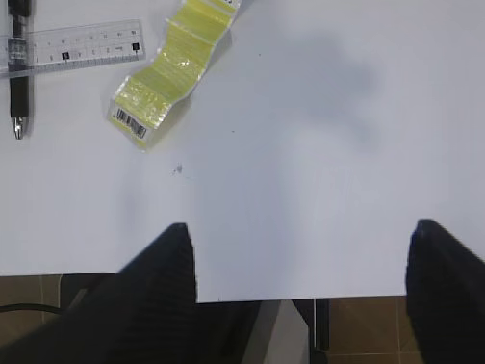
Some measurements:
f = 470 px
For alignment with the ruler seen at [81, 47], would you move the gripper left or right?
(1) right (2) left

2

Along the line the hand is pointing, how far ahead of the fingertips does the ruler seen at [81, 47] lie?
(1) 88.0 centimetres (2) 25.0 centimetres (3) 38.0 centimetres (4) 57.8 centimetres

2

